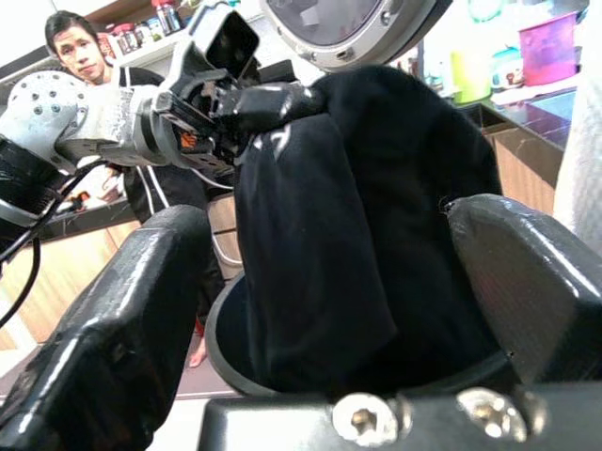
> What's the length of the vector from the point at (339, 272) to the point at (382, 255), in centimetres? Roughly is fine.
3
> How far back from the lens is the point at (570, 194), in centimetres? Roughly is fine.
26
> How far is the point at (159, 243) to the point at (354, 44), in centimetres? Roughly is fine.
35
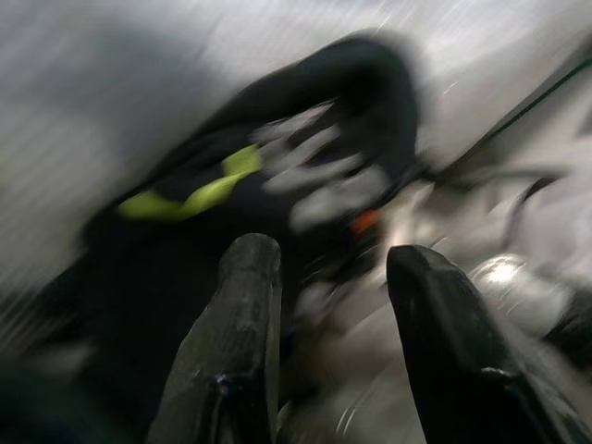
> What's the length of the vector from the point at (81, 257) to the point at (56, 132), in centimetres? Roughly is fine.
8
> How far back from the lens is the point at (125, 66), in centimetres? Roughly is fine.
15
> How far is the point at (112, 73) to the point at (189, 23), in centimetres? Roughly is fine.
4
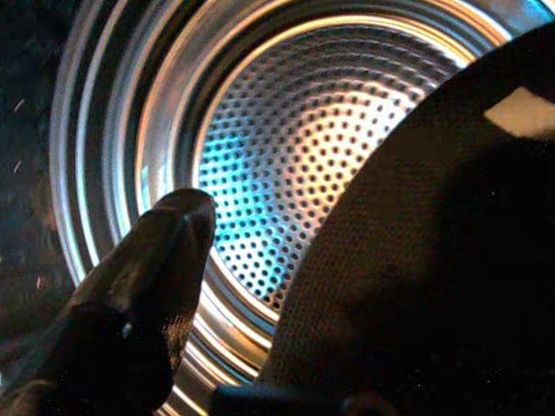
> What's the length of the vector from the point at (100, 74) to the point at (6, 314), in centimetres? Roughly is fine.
25
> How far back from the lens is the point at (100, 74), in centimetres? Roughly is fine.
39
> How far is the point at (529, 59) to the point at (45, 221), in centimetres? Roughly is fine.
44
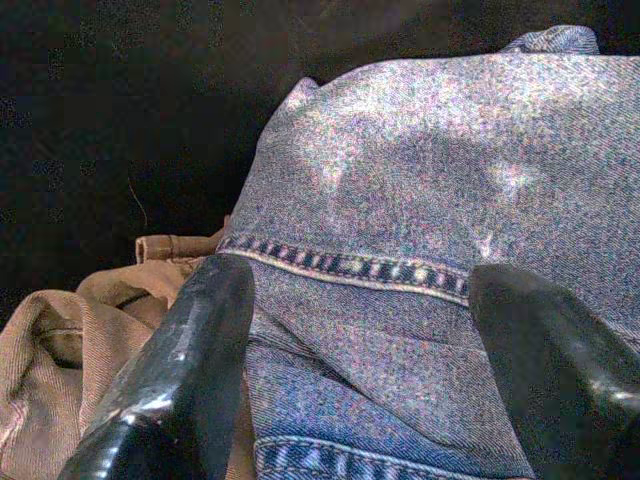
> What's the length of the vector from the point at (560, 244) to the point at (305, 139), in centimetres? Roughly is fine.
9
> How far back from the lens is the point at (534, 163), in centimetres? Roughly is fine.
12
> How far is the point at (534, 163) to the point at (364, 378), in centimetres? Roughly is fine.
8
